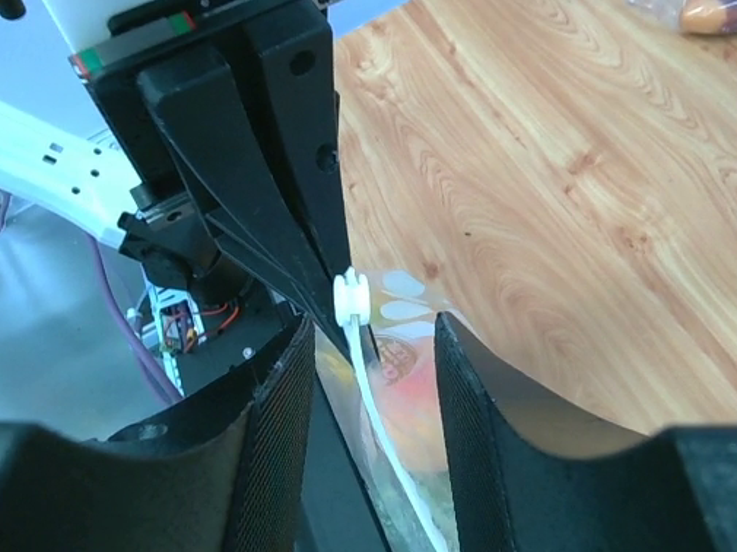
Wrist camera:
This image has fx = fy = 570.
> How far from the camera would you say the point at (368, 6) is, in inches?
~27.7 in
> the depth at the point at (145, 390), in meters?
~0.529 m
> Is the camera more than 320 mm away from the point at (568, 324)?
Yes
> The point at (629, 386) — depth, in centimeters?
~41.1 cm
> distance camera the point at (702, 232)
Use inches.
~17.5 in
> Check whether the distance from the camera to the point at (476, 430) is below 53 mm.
No
